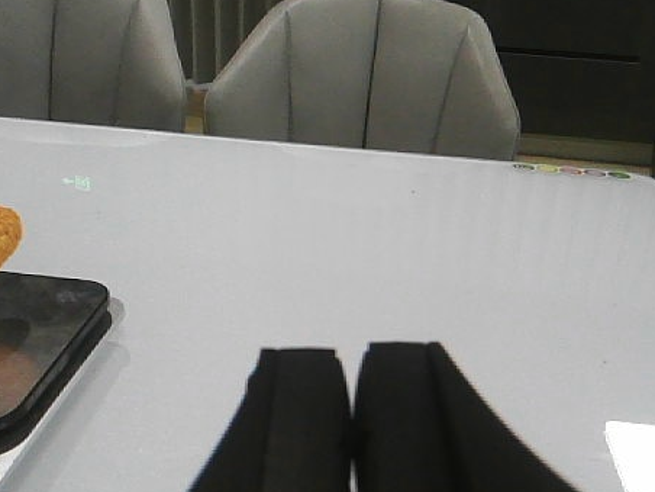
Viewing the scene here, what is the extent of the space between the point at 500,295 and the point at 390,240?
0.391 ft

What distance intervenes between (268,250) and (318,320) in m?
0.115

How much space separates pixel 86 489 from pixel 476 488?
312mm

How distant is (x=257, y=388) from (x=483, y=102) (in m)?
0.963

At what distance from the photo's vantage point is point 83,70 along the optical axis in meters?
1.150

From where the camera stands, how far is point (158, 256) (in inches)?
22.89

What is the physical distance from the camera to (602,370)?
470 millimetres

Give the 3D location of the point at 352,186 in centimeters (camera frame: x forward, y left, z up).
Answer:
(75.1, -2.7, 6.3)

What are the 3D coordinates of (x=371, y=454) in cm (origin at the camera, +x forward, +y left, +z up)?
(9.7, -0.6, -2.8)

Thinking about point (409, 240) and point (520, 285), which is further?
point (409, 240)

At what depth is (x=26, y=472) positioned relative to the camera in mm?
359

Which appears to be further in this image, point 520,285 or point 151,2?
point 151,2

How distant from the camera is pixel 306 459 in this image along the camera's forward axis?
3.73 inches

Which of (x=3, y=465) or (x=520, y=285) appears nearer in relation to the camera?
(x=3, y=465)

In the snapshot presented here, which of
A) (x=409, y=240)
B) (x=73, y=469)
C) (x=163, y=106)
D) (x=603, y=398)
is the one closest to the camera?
(x=73, y=469)

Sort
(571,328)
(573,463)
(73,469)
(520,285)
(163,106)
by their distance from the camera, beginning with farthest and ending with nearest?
(163,106), (520,285), (571,328), (573,463), (73,469)

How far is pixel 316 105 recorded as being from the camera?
1.134 meters

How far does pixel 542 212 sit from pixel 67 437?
1.645 ft

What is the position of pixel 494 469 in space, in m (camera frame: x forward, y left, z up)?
(0.086, -0.020, -0.026)

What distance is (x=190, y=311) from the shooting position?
0.505 m

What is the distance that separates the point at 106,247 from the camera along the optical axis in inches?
23.22

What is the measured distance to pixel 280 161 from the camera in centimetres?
81.0

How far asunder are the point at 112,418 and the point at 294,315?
0.152 meters
